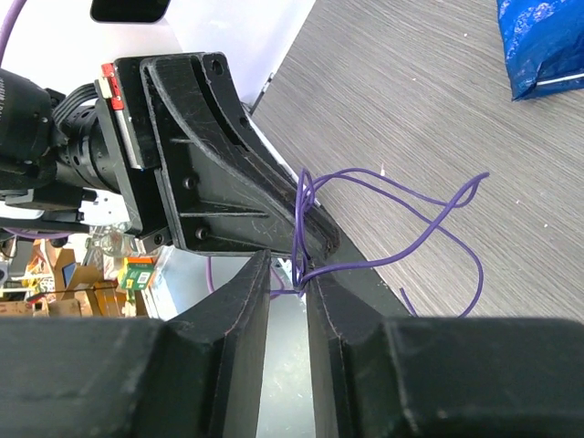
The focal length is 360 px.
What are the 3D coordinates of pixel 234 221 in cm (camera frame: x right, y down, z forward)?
(-3.2, 0.1, 19.0)

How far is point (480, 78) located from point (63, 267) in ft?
10.733

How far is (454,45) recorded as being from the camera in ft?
1.401

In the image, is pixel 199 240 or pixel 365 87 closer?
pixel 199 240

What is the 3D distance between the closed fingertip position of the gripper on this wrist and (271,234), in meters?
0.035

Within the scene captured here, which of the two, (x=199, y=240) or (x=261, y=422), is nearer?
(x=199, y=240)

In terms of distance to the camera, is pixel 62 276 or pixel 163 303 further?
pixel 62 276

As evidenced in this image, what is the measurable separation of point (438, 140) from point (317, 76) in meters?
0.250

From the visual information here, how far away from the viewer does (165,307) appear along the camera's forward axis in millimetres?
876

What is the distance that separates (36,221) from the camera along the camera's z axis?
0.448 metres

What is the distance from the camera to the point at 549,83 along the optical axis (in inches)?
13.37

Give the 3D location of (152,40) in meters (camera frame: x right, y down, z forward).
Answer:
(-0.071, -0.089, 0.178)

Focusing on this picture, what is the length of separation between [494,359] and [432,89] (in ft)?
1.548

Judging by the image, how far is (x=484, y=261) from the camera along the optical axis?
0.381 metres

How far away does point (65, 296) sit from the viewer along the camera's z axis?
262.2 cm

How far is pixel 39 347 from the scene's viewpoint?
0.108 ft

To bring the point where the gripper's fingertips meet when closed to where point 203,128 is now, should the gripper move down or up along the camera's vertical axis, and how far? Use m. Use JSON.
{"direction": "up", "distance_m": 0.061}

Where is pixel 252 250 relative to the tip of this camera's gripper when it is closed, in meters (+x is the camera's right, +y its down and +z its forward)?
(-0.019, -0.001, 0.039)

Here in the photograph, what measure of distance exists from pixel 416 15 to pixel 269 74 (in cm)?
30.1

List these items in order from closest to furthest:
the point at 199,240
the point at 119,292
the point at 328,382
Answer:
the point at 328,382, the point at 199,240, the point at 119,292

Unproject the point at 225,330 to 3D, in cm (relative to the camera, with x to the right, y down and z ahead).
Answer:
(-1.3, 2.2, 7.0)

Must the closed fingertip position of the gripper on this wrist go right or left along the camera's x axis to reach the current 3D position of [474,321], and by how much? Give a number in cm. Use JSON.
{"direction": "right", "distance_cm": 2.1}

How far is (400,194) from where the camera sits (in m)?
0.461

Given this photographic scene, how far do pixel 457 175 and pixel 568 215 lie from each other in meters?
0.114

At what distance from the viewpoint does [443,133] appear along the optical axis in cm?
42.6

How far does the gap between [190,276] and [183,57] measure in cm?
69.3

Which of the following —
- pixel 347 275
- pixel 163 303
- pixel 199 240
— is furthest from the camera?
pixel 163 303
